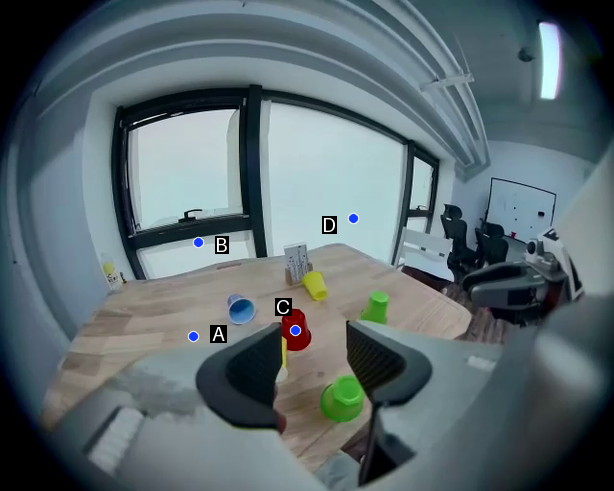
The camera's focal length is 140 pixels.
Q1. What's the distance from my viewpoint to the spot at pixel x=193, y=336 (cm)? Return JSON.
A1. {"result_cm": 27.9}

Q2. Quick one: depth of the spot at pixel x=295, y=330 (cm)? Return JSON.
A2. {"result_cm": 27.0}

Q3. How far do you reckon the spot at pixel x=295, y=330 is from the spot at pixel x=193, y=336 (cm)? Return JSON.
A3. {"result_cm": 28.0}

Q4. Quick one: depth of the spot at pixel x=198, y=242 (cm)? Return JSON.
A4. {"result_cm": 80.1}

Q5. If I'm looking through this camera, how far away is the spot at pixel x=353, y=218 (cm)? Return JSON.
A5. {"result_cm": 132.5}

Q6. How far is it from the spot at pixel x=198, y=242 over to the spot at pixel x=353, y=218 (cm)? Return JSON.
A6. {"result_cm": 127.4}

